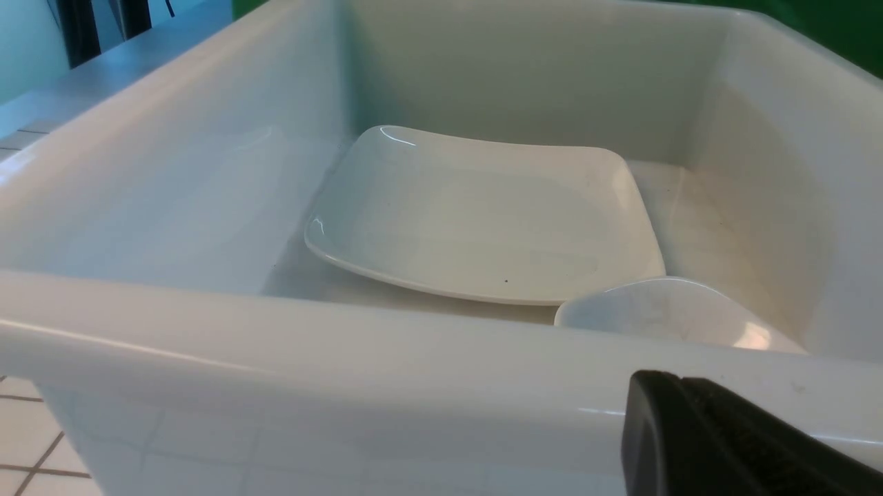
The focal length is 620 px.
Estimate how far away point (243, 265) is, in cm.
37.1
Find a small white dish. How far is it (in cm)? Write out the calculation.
Pixel: (501, 222)
Edges: (317, 200), (654, 237)
Size in the image = √((654 - 317)² + (237 - 200)²) = 339 px
Real size ≈ 26.2 cm
Distance = focal length · real size / size in the image = 620 · 26.2 / 339 = 47.9 cm
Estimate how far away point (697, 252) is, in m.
0.46
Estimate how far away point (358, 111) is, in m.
0.60
